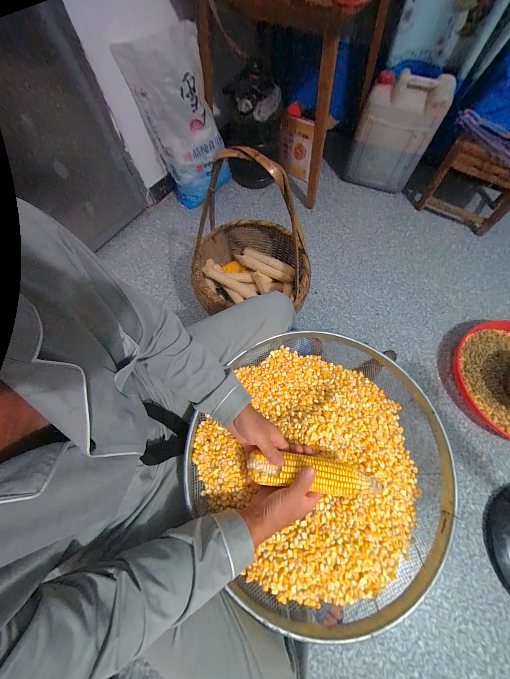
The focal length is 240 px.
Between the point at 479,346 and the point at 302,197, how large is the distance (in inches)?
42.02

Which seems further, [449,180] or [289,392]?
[449,180]

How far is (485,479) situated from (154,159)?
175.6 cm

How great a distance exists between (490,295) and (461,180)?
540mm

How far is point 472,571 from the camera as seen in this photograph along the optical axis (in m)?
0.692

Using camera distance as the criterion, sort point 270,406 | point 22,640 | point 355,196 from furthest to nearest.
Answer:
point 355,196, point 270,406, point 22,640

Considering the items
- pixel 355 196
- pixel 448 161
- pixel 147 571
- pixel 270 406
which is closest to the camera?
pixel 147 571

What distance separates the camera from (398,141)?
1.097 metres

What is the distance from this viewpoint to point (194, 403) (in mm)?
448

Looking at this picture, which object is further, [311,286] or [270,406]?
[311,286]

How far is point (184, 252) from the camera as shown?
1109mm

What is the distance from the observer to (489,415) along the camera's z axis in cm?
85.2

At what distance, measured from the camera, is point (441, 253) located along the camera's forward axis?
3.844 ft

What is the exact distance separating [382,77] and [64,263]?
1.616 meters

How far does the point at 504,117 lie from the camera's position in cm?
100.7

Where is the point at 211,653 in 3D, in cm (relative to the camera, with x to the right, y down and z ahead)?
(-5.6, 41.0, 31.0)

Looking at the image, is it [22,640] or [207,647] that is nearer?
[22,640]

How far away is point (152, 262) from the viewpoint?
3.615ft

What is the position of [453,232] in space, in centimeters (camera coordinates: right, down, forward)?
(99.1, -53.4, 119.7)

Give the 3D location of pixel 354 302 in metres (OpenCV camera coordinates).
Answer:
(0.438, -0.161, 1.055)

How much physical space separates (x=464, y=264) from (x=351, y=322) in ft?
2.159

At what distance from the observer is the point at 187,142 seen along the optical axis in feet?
3.138

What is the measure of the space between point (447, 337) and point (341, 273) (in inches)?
19.91
